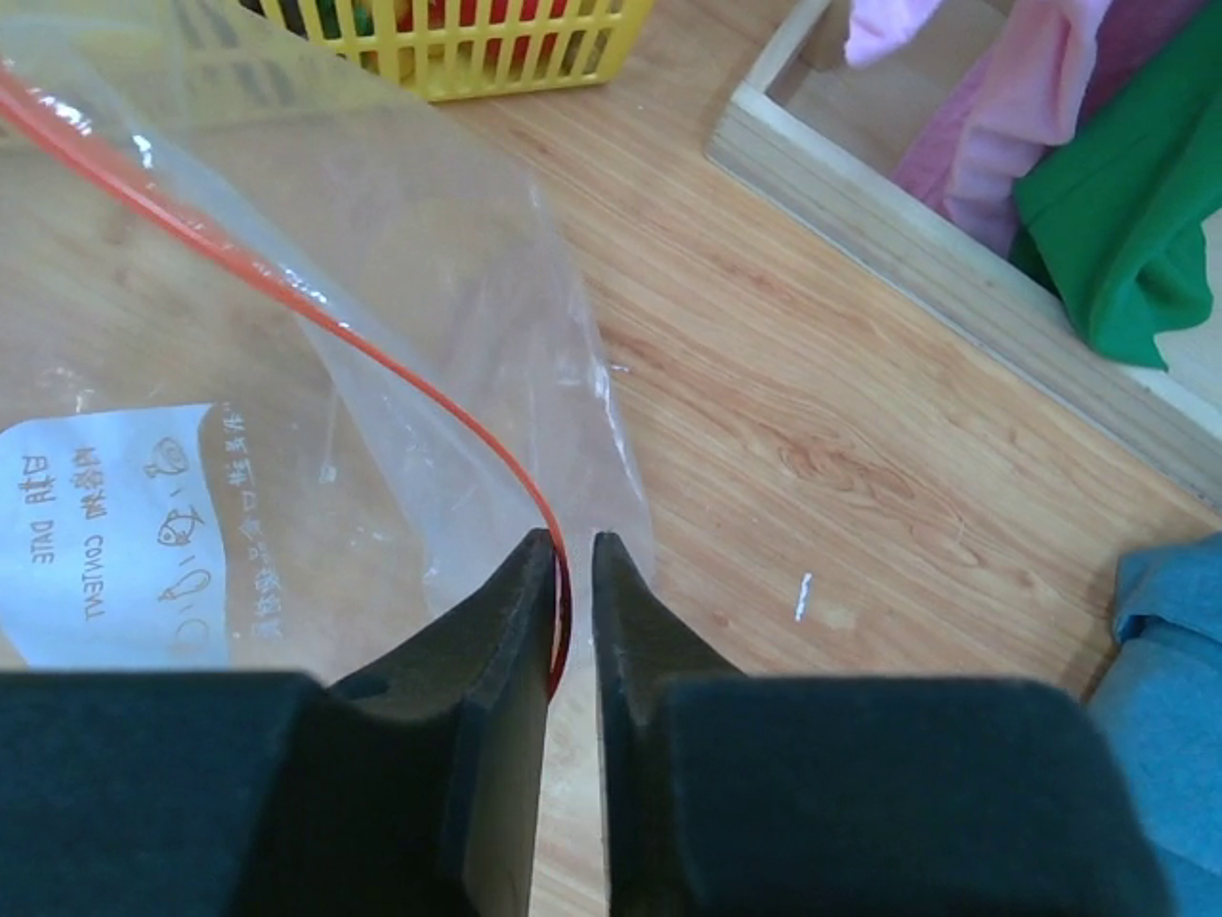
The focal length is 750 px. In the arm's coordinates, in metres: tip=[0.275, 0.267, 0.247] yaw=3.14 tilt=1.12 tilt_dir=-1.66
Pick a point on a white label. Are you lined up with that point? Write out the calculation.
White label: pixel (111, 545)
Where the gripper would land if it went straight down: (511, 603)
Error right in the image ≈ -0.185 m
Error up in the image ≈ 0.023 m
Image right, in the arm's axes = (cos(yaw), sin(yaw)) = (cos(3.14), sin(3.14)) = (-1.000, 0.002)
Image up, in the arm's axes = (-sin(yaw), cos(yaw)) = (-0.002, -1.000)
Move = error right × image right + error up × image up = -0.185 × (-1.000, 0.002) + 0.023 × (-0.002, -1.000) = (0.185, -0.023) m
New position = tip + move = (0.275, 0.267) + (0.185, -0.023) = (0.460, 0.244) m
Distance to move = √(0.185² + (-0.023)²) = 0.186 m
Lined up (within 0.02 m)? 0.186 ≥ 0.02, so no
